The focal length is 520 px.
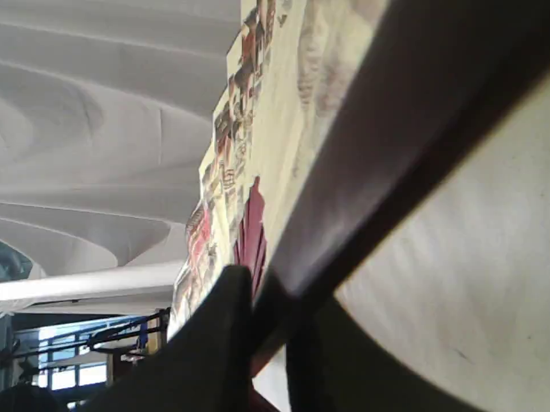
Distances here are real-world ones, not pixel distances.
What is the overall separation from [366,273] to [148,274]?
0.454 m

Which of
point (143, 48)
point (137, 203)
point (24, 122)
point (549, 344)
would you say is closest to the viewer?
point (549, 344)

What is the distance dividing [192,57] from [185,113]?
0.271 m

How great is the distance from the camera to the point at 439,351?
0.713 feet

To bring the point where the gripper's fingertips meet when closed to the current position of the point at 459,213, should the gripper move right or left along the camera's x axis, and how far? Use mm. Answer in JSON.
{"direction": "right", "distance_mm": 70}

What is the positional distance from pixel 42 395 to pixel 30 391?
11.5cm

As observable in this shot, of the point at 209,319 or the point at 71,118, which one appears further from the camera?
the point at 71,118

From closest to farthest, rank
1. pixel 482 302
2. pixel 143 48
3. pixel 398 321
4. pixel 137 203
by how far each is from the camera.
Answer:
1. pixel 482 302
2. pixel 398 321
3. pixel 143 48
4. pixel 137 203

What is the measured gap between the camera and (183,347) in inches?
3.12

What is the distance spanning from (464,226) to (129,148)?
5.677 feet

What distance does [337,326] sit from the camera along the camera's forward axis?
0.287 feet

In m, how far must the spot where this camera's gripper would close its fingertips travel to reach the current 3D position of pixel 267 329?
0.026

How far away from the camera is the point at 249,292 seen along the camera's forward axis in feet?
0.334

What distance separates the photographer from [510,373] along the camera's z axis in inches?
7.03

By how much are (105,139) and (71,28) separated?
1.739 feet

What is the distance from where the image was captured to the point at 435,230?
0.213m

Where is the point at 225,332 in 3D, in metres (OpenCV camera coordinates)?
(-0.008, 0.020, 0.084)

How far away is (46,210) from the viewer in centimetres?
219.7

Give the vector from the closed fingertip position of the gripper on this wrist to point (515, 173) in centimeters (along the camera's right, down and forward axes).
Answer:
(7.7, -3.3, 4.3)

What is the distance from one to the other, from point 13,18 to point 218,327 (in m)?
1.394

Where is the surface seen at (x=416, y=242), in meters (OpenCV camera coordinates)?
(0.061, 0.016, 0.227)

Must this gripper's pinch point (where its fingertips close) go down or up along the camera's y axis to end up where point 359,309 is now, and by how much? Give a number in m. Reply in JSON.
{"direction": "down", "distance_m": 0.034}

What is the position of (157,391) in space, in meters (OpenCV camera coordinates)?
(-0.015, 0.023, 0.066)

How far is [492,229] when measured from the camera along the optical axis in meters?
0.180

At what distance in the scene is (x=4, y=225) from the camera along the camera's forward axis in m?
2.207

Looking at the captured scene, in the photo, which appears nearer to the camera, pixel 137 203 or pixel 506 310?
pixel 506 310
